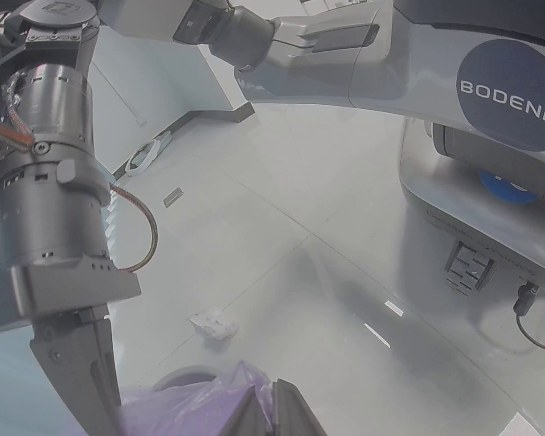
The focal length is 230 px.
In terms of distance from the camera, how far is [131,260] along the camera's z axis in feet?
3.06

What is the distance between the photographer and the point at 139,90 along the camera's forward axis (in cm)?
196.1

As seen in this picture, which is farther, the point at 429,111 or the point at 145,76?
the point at 145,76

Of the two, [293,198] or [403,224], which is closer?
[403,224]

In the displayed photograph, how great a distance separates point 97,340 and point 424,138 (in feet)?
1.63

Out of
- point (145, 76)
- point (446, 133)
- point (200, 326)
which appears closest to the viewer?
point (446, 133)

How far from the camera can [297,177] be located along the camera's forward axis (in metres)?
0.84

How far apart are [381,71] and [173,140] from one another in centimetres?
223.4

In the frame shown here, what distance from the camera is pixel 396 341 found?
36.2 centimetres

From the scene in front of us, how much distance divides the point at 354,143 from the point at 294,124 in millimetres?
434

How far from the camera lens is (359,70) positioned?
201 millimetres

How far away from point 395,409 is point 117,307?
966 millimetres

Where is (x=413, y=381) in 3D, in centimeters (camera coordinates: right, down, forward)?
(25.4, 27.3, 29.9)

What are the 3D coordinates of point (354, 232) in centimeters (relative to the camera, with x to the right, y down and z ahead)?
(21.4, 3.2, 58.3)

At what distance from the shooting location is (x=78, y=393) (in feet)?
0.20

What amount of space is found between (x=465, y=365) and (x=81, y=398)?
1.674 ft

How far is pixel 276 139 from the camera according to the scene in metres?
1.14

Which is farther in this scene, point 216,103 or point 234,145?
point 216,103

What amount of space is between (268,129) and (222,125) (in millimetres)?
589

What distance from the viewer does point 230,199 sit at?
924 millimetres

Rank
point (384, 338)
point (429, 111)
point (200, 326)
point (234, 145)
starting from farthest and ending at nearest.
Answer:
point (234, 145) > point (200, 326) > point (384, 338) > point (429, 111)

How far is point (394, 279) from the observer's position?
0.45m

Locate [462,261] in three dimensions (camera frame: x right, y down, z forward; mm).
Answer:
(309, 55, 308)
